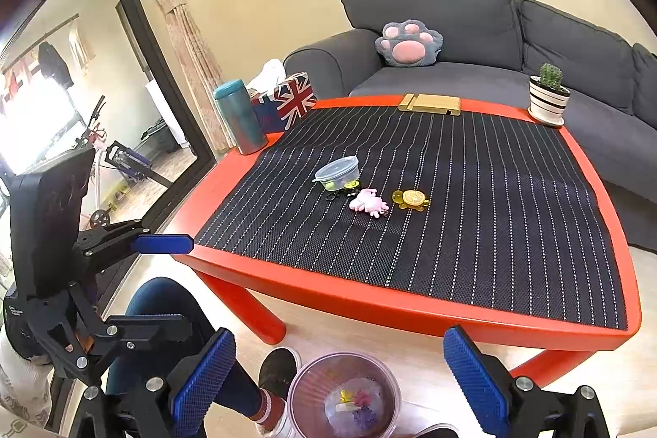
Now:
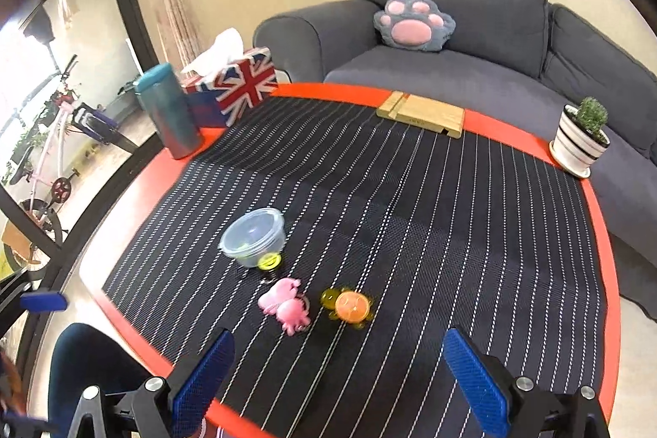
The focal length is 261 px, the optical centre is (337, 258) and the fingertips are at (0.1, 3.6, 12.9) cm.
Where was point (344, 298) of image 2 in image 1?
[408, 193]
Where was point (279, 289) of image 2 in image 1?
[363, 194]
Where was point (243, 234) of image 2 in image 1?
[332, 170]
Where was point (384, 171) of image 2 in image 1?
[413, 138]
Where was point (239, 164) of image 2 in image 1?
[307, 147]
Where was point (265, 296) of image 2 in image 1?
[353, 201]
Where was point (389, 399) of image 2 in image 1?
[454, 245]
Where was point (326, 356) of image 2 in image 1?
[403, 228]
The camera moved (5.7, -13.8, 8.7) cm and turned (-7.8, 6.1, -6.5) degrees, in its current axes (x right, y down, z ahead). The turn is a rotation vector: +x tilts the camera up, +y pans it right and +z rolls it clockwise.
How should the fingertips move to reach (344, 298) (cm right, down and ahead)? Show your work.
Match in image 1: (408, 193)
Lens distortion: small
Corrected for the turn = (408, 193) rotated by (7.8, -6.1, 6.5) degrees = (390, 163)
Parallax in y = 163 - 298 = -135 px
Pixels from centre = 163 - 258 = -95 px
Depth = (focal length · move down - pixels from centre · move ahead) / parallax = (261 · (-13.8) - (-95) · 8.7) / (-135) = (-3601.8 - (-826.5)) / (-135) = -2775.3 / (-135) = 20.6 cm
Right of the camera = (x - centre x) · depth / focal length = (344 - 337) · 20.6 / 261 = 0.6 cm
Down from the camera = (y - centre y) · depth / focal length = (298 - 258) · 20.6 / 261 = 3.2 cm
From the fingertips = (right, down, depth) - fingertips = (0.6, 3.2, 20.6) - (0.1, 3.6, 12.9) = (0.5, -0.4, 7.7) cm
Between the fingers? no
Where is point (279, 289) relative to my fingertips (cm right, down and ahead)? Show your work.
Match in image 1: (363, 194)
Lens distortion: small
Corrected for the turn = (363, 194) rotated by (7.8, -6.1, 6.5) degrees = (345, 157)
Parallax in y = 157 - 289 = -132 px
Pixels from centre = 157 - 258 = -101 px
Depth = (focal length · move down - pixels from centre · move ahead) / parallax = (261 · (-13.8) - (-101) · 8.7) / (-132) = (-3601.8 - (-878.7)) / (-132) = -2723.1 / (-132) = 20.6 cm
Right of the camera = (x - centre x) · depth / focal length = (279 - 337) · 20.6 / 261 = -4.6 cm
Down from the camera = (y - centre y) · depth / focal length = (289 - 258) · 20.6 / 261 = 2.4 cm
From the fingertips = (right, down, depth) - fingertips = (-4.6, 2.4, 20.6) - (0.1, 3.6, 12.9) = (-4.7, -1.2, 7.7) cm
Between the fingers? no
